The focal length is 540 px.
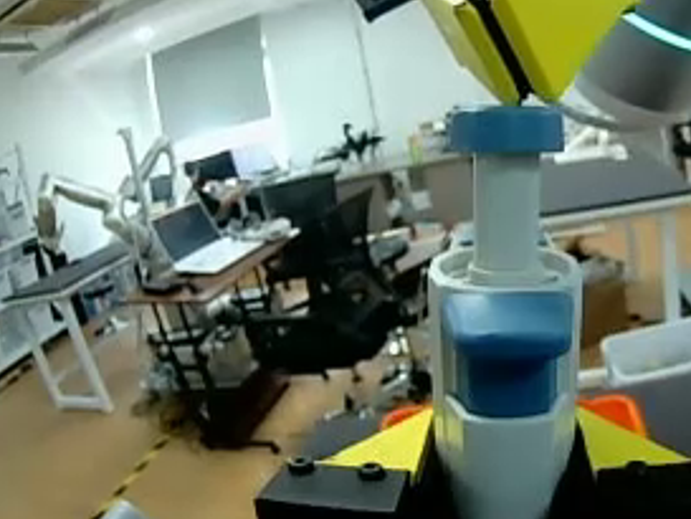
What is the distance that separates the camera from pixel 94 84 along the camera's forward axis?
5417 mm

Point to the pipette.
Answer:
[499, 429]

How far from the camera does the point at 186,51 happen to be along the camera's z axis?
19.154ft

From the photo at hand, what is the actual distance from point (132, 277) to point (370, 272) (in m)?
3.10

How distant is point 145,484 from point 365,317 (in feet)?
4.21

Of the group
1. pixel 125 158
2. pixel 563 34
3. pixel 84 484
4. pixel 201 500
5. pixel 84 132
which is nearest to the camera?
pixel 563 34

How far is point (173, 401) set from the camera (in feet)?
9.21

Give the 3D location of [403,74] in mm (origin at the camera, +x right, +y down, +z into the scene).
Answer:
(522, -1805, 5050)

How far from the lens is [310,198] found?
4005 mm

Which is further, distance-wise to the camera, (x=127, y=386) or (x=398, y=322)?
(x=127, y=386)

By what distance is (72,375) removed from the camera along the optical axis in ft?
11.61

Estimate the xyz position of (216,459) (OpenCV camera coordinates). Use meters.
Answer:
(-0.596, 0.849, 2.178)

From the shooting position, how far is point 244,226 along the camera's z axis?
106.00 inches

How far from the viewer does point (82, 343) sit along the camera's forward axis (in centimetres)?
281.7

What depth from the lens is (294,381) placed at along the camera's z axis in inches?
107.29

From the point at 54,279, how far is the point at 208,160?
307.5cm

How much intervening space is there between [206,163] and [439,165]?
9.876 feet

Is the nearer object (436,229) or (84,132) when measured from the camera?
(436,229)
